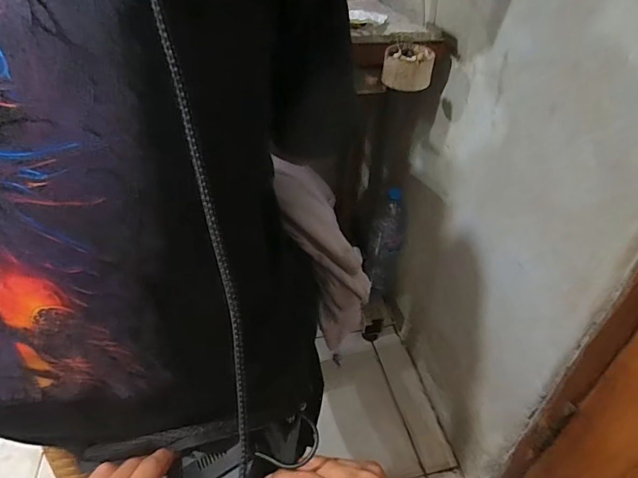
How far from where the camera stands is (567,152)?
0.501 meters

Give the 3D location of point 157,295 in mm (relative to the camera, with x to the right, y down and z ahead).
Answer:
(-92, 32, 237)

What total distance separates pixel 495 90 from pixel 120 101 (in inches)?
23.91

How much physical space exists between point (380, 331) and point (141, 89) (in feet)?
3.436

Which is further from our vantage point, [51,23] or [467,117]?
[467,117]

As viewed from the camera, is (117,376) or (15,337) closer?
(15,337)

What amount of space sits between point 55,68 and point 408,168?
2.944 feet

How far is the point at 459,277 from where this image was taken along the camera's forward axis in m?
0.792

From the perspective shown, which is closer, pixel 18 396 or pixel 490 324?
pixel 18 396

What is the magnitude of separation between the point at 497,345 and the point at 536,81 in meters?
0.411

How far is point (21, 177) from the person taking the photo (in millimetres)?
188

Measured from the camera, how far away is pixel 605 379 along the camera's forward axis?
49.4cm

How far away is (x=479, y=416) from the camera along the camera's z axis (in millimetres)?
773

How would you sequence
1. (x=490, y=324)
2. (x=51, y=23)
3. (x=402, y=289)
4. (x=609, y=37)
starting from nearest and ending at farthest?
(x=51, y=23), (x=609, y=37), (x=490, y=324), (x=402, y=289)

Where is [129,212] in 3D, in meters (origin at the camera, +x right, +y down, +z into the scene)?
(-0.095, -0.014, 0.208)

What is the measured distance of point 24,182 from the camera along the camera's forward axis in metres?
0.189

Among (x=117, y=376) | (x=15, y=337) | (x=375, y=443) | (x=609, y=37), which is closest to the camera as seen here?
(x=15, y=337)

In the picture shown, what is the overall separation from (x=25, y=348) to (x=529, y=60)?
0.636 m

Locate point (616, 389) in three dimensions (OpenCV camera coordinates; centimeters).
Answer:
(33.9, 17.1, 47.8)

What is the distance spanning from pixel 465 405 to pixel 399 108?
0.689 metres

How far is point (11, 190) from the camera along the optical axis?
18.9 cm

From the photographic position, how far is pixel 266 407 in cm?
40.7

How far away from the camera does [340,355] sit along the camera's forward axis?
1086mm
